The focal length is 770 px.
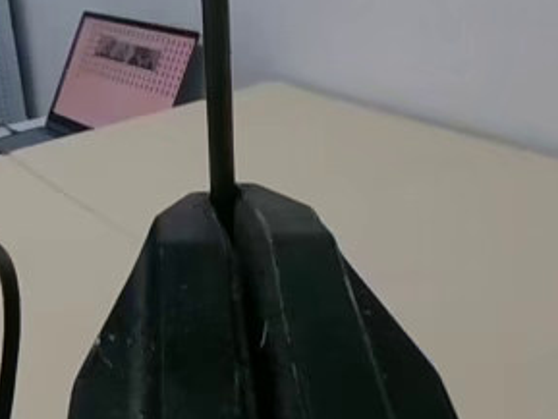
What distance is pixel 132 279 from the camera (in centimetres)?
7.7

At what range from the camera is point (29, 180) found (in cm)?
70.0

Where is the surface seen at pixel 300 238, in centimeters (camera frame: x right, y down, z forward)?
(0.2, 0.3, 7.9)

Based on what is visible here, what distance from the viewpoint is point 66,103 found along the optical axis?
47.34 inches

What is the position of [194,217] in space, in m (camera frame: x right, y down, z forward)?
(-0.009, 0.001, 0.084)

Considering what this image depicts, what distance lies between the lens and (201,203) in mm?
90

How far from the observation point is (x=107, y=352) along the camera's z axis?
69 millimetres

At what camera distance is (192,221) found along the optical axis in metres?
0.083

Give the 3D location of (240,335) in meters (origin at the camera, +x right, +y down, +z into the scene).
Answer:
(-0.004, 0.011, 0.068)

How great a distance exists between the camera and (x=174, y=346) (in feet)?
0.215

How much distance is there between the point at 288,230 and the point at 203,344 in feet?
0.061

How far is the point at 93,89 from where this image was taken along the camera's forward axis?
1161 mm

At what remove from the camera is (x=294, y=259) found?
0.076m
